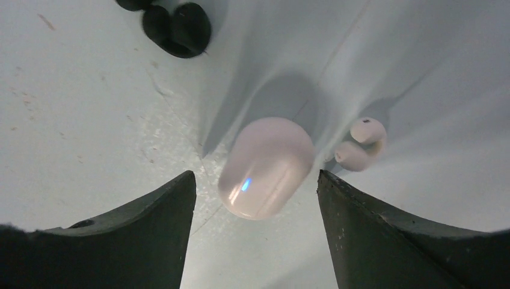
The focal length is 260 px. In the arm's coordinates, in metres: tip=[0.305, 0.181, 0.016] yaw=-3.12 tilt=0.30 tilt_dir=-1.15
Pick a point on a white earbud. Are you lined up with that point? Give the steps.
White earbud: at (355, 159)
Where the gripper would land: (256, 175)
Gap right in the image ≈ 0.050 m
Gap up in the image ≈ 0.020 m
Image right, in the arm's axes = (cos(yaw), sin(yaw)) = (cos(-3.12), sin(-3.12)) = (-1.000, -0.022)
Image up, in the arm's axes = (-sin(yaw), cos(yaw)) = (0.022, -1.000)
Move = gap right × image right + gap up × image up = 0.050 × (-1.000, -0.022) + 0.020 × (0.022, -1.000) = (-0.050, -0.021) m
Target = tip + move = (0.305, 0.181) + (-0.050, -0.021) = (0.255, 0.160) m
Length of the move = √((-0.050)² + (-0.021)²) = 0.054 m
Lined up (within 0.02 m)? 0.054 ≥ 0.02, so no
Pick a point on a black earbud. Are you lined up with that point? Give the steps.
Black earbud: at (177, 31)
Where the gripper would land: (256, 175)
Gap right in the image ≈ -0.029 m
Gap up in the image ≈ 0.079 m
Image right, in the arm's axes = (cos(yaw), sin(yaw)) = (cos(-3.12), sin(-3.12)) = (-1.000, -0.022)
Image up, in the arm's axes = (-sin(yaw), cos(yaw)) = (0.022, -1.000)
Move = gap right × image right + gap up × image up = -0.029 × (-1.000, -0.022) + 0.079 × (0.022, -1.000) = (0.031, -0.078) m
Target = tip + move = (0.305, 0.181) + (0.031, -0.078) = (0.336, 0.103) m
Length of the move = √(0.031² + (-0.078)²) = 0.084 m
Lined up (within 0.02 m)? 0.084 ≥ 0.02, so no
